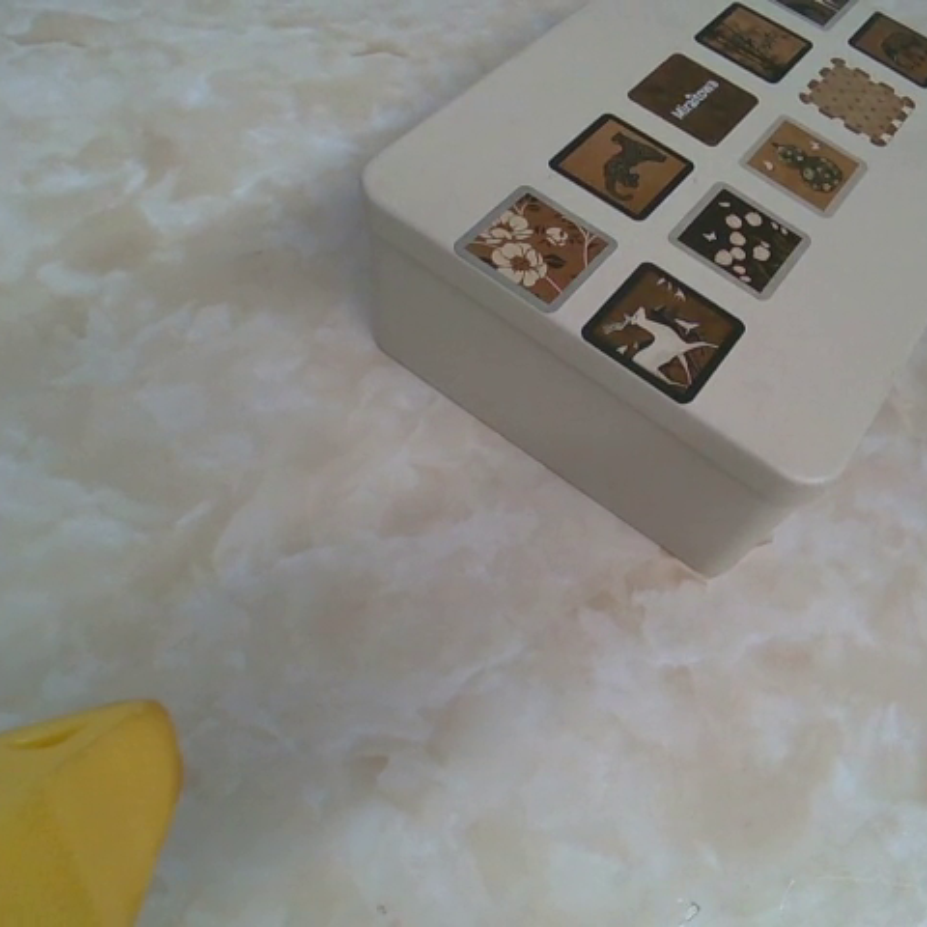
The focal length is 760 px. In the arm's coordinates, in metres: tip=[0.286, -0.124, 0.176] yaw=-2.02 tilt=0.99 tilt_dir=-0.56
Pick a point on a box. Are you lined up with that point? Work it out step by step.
Box: pixel (671, 250)
Where the gripper would land, going straight down: (463, 845)
Error right in the image ≈ 0.050 m
Error up in the image ≈ 0.168 m
Image right, in the arm's axes = (cos(yaw), sin(yaw)) = (cos(-2.02), sin(-2.02)) = (-0.434, -0.901)
Image up, in the arm's axes = (-sin(yaw), cos(yaw)) = (0.901, -0.434)
Move = error right · image right + error up · image up = 0.050 · (-0.434, -0.901) + 0.168 · (0.901, -0.434) = (0.130, -0.118) m
Target = tip + move = (0.286, -0.124) + (0.130, -0.118) = (0.416, -0.242) m
Distance to move = √(0.130² + (-0.118)²) = 0.176 m
Lined up (within 0.02 m)? 0.176 ≥ 0.02, so no
